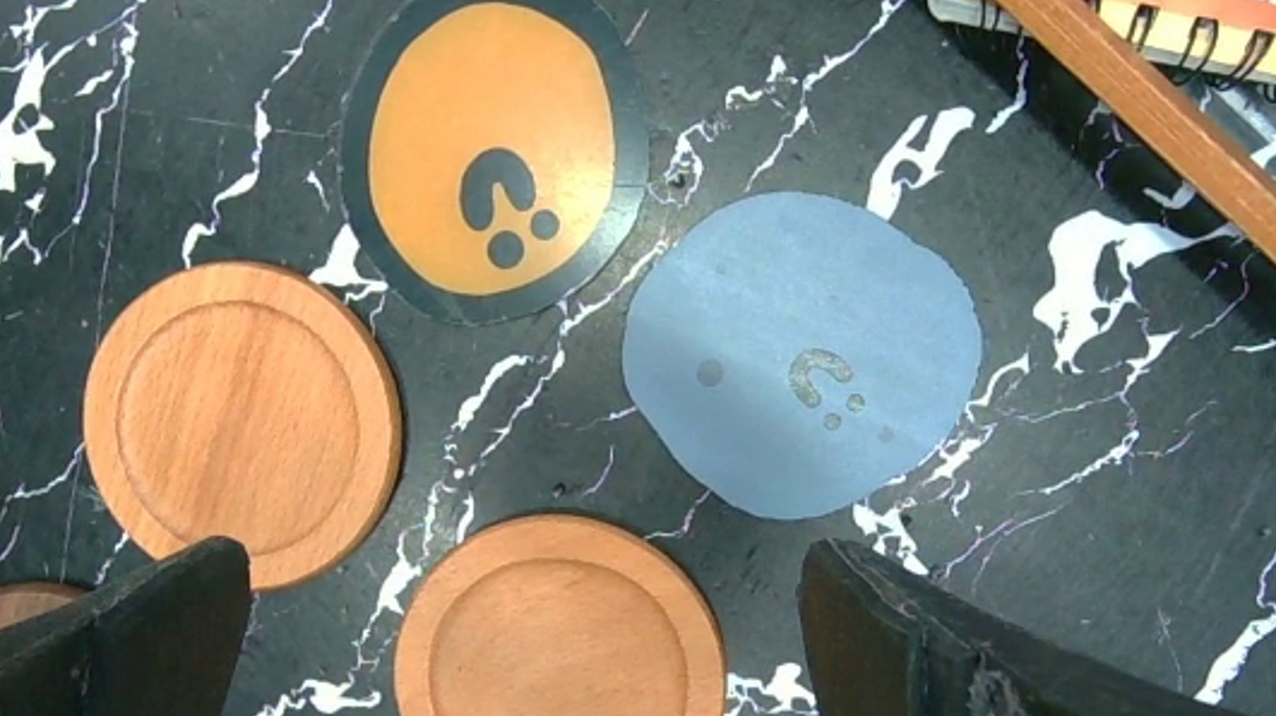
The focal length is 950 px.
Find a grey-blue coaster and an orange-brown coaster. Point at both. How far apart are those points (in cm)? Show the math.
Grey-blue coaster: at (803, 344), depth ≈ 24.3 cm
Orange-brown coaster: at (558, 649), depth ≈ 25.4 cm
Difference in the image plane ≈ 10.2 cm
Depth difference = 25.4 − 24.3 = 1.1 cm
Straight-line distance = √(difference in the image plane² + depth difference²) = √(10.2² + 1.1²) = 10.3 cm
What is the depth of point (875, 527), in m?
0.248
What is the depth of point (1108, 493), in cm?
24.0
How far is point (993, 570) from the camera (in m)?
0.246
